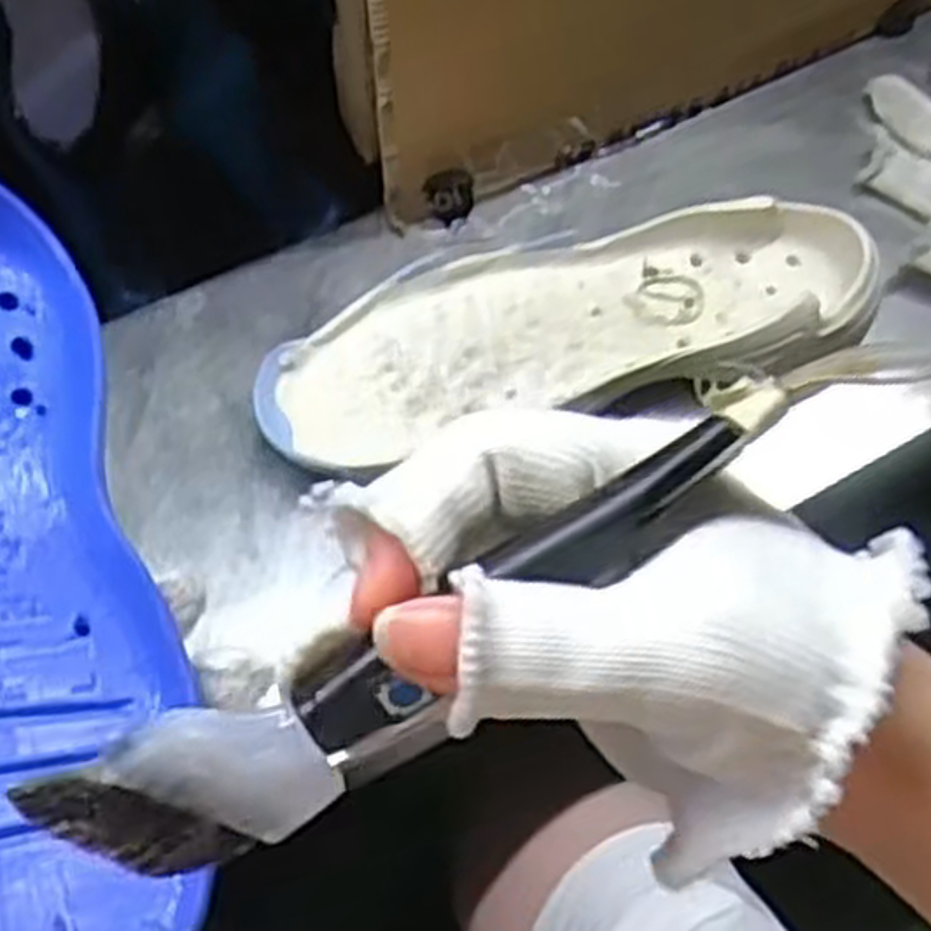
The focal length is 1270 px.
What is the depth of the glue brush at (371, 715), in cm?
24.8
